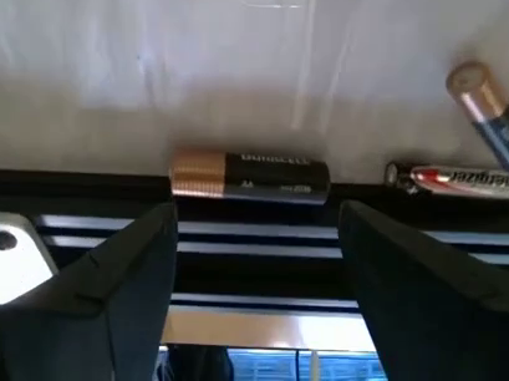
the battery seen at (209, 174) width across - 14 mm
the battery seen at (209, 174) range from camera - 121 mm
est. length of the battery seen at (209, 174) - 48 mm
